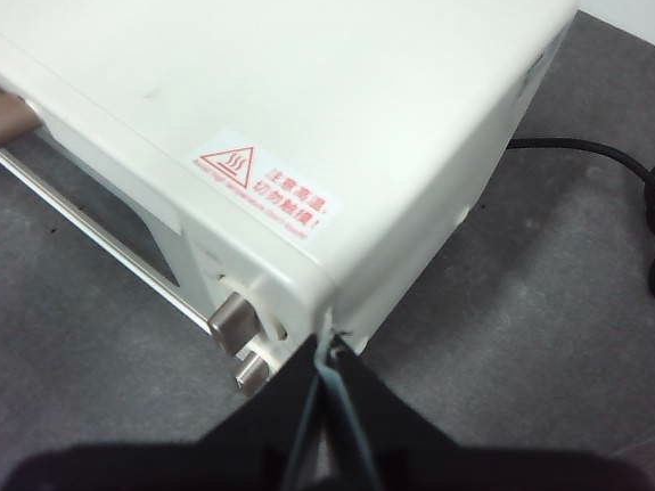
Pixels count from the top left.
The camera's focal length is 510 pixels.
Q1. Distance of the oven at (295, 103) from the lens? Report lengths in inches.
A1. About 7.7 inches from the camera.

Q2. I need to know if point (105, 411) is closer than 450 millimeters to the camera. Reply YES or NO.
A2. YES

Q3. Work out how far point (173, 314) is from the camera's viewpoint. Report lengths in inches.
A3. About 14.4 inches.

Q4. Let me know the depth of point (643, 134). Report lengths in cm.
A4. About 47.0 centimeters from the camera.

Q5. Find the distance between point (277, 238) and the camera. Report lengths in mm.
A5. I'd say 169 millimeters.

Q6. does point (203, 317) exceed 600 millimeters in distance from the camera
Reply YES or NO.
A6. NO

